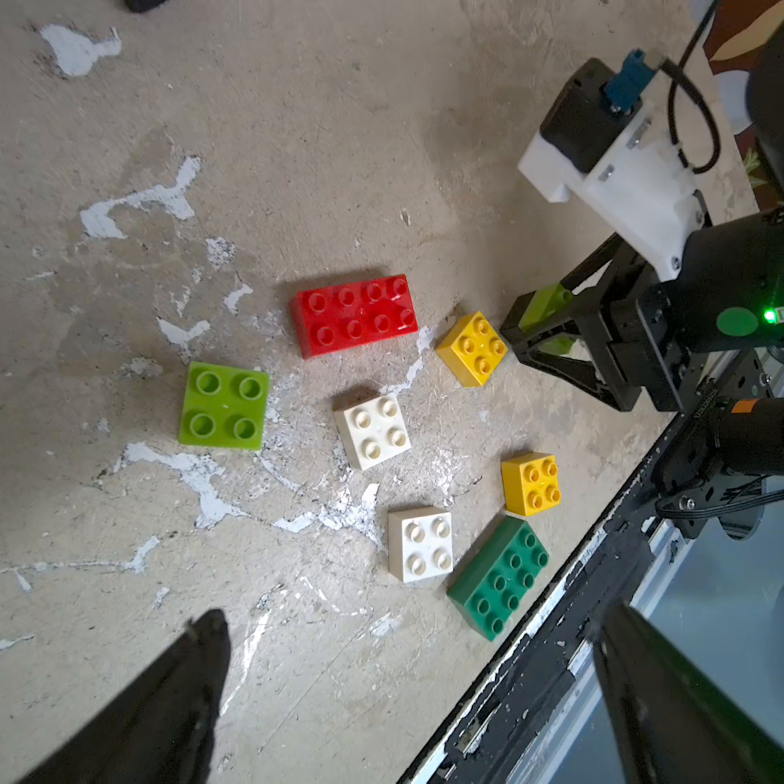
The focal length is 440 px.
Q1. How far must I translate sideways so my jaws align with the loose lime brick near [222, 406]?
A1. 8.3 cm to the left

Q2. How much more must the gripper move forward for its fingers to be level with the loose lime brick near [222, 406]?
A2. 9.6 cm

